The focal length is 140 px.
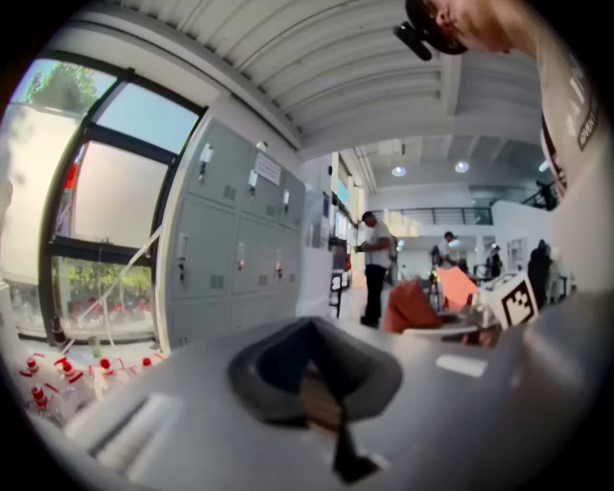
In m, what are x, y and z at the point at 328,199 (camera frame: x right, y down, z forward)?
(0.421, -0.953, 2.906)

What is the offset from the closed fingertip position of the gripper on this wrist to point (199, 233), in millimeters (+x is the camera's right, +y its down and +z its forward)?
(-490, -108, 440)

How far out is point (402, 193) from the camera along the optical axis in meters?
6.488

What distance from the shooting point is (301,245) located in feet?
4.043

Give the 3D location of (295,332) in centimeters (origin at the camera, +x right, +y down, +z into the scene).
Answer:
(-0.9, 5.8, 8.8)

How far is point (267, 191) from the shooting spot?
0.893 m

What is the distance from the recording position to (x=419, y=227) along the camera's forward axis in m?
6.015

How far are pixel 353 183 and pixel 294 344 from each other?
735.0 centimetres

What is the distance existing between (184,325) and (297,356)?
2.296ft

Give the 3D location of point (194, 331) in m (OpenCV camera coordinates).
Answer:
(-0.514, 0.387, 0.496)

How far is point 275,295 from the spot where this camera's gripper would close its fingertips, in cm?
92.5

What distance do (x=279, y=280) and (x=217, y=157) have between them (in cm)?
84.0

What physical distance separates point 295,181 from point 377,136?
1.251 m

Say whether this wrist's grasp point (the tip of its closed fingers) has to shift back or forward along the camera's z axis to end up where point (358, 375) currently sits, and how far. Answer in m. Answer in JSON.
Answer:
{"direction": "back", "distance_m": 0.053}

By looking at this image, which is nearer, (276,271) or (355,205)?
(276,271)

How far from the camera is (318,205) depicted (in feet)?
5.571

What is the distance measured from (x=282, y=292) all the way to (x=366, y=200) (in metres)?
7.301

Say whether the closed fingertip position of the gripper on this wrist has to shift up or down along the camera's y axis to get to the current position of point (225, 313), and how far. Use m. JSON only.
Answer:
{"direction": "down", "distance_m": 0.292}

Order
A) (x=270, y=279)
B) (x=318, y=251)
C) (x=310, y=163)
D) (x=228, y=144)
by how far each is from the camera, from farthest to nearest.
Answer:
(x=310, y=163), (x=318, y=251), (x=270, y=279), (x=228, y=144)

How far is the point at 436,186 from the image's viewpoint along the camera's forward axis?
5559 mm

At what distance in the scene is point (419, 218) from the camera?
19.835 feet

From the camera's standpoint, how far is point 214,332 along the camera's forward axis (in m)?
0.576

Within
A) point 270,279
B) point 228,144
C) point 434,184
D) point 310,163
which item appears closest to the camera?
point 228,144

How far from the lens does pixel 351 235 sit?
5.519 meters

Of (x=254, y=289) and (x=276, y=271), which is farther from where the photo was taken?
(x=276, y=271)

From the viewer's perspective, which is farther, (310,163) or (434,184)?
(434,184)

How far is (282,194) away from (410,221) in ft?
24.436
